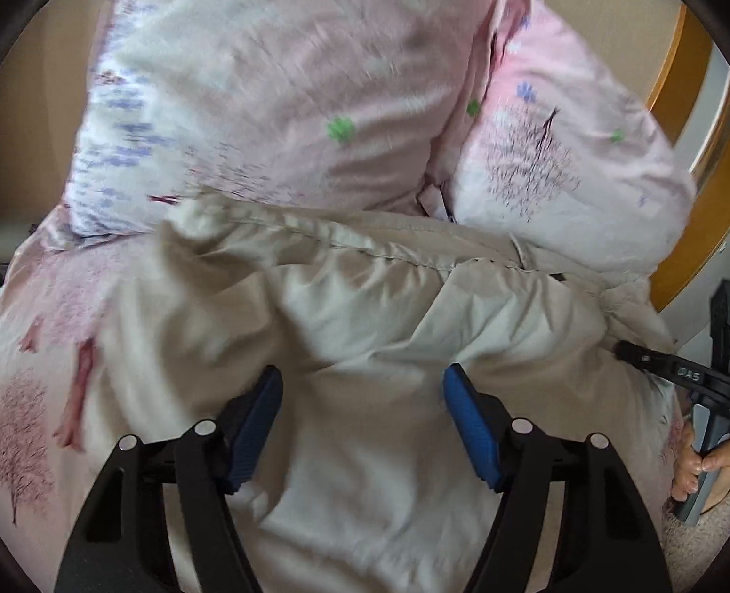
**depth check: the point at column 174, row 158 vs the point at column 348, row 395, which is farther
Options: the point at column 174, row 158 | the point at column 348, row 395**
the point at column 174, row 158

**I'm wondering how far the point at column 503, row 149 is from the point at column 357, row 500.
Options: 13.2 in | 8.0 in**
13.2 in

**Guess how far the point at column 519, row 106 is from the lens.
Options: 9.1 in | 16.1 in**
9.1 in

